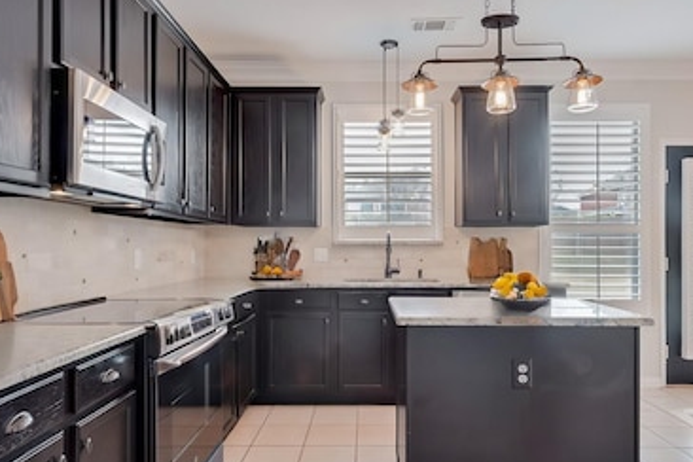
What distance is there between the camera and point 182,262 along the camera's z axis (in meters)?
4.51

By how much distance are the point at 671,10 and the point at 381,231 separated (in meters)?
2.73

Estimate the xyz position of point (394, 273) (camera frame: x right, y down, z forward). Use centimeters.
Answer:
(43, 38, 486)

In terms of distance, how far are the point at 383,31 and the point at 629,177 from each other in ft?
8.42

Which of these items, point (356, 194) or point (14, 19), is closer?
point (14, 19)

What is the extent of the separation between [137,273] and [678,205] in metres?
4.50

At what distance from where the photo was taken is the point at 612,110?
16.1ft

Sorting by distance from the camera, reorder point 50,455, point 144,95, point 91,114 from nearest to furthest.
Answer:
point 50,455
point 91,114
point 144,95

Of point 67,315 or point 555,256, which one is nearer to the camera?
point 67,315

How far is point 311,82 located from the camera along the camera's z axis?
16.5 ft

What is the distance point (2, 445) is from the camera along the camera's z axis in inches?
52.2

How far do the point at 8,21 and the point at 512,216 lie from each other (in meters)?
3.75

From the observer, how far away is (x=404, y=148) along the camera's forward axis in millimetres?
4995

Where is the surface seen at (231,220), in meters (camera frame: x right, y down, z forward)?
(-0.94, -0.08, 4.66)

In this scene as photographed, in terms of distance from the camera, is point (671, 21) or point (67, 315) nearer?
point (67, 315)

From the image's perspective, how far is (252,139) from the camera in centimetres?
469

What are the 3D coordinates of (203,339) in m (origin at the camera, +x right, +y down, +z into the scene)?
(-0.66, 0.51, 2.60)

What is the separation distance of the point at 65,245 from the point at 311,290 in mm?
1917

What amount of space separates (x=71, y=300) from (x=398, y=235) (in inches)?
112

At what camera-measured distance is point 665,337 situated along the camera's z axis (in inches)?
190

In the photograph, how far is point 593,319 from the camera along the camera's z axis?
7.37ft

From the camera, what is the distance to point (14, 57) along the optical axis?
181cm

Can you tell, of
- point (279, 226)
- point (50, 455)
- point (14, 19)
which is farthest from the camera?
point (279, 226)
